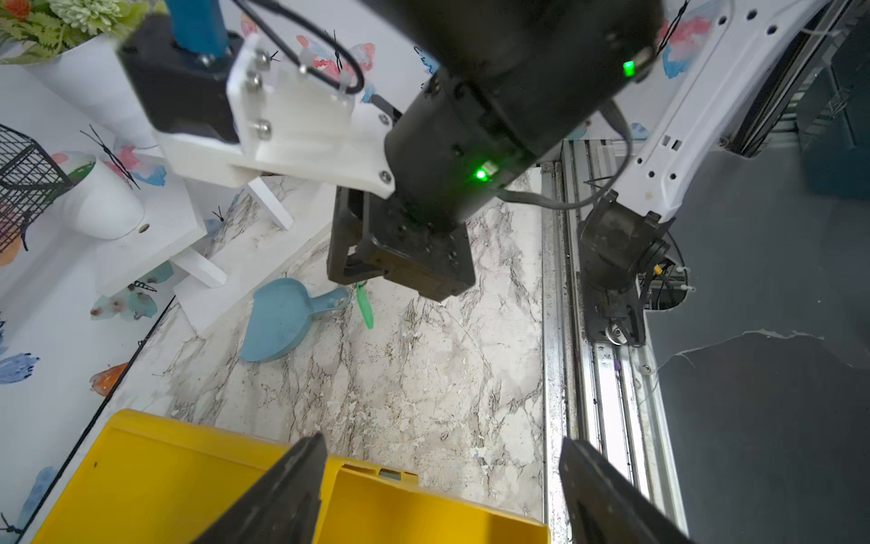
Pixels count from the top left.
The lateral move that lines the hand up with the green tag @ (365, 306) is 12.0 centimetres left.
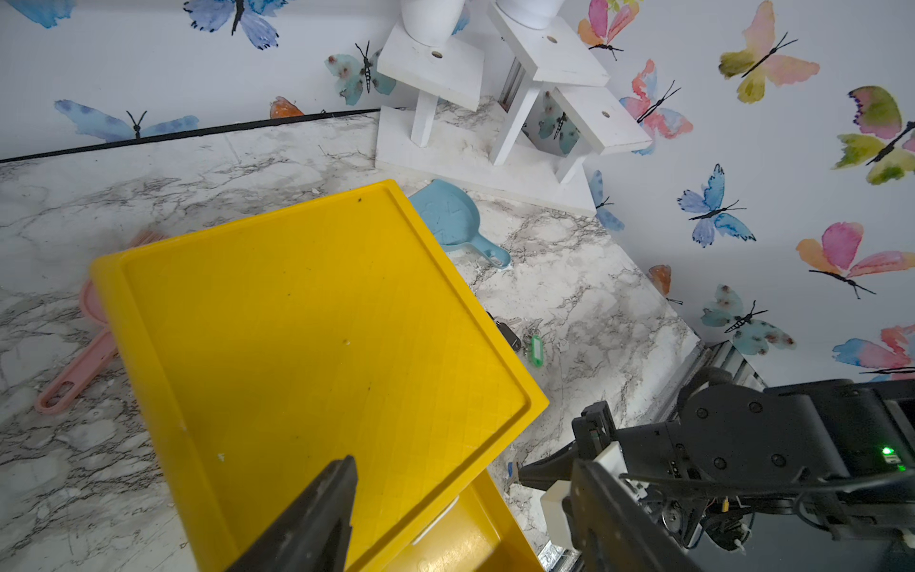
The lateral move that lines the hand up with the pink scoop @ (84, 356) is 37.3 centimetres left.
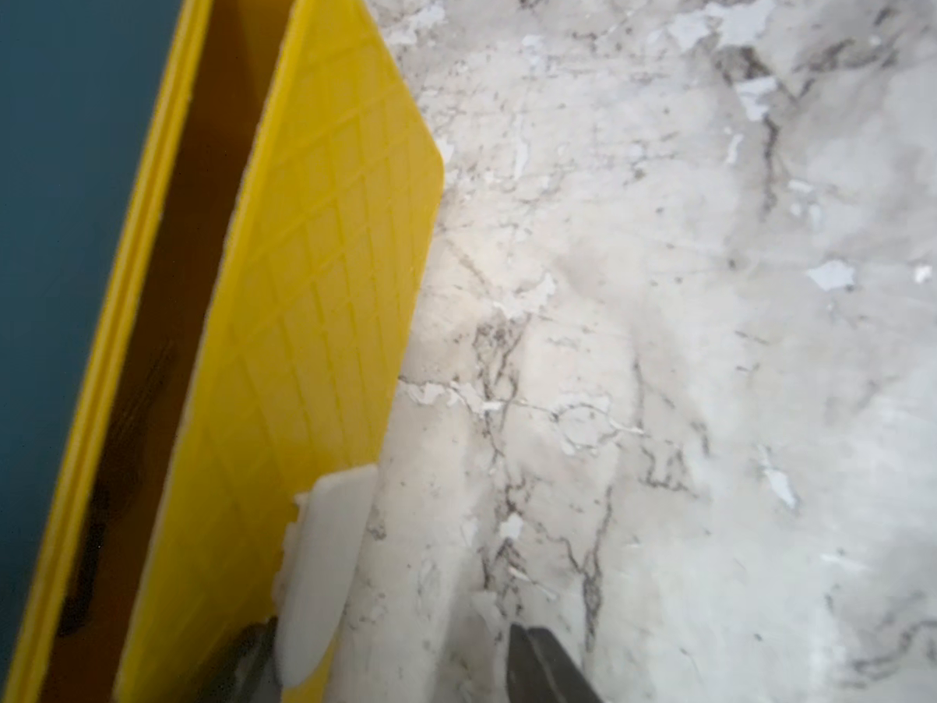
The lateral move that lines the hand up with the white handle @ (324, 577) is 1.3 centimetres left.
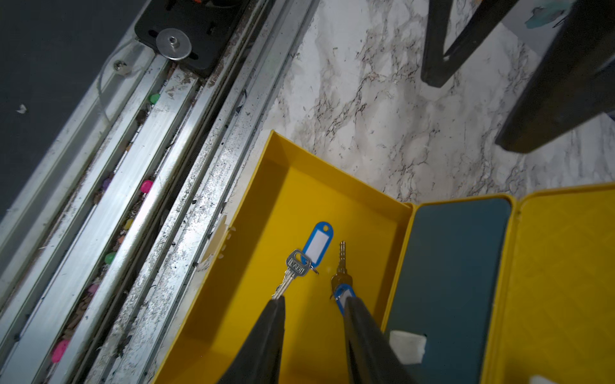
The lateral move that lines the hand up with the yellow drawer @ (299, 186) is 1.2 centimetres left.
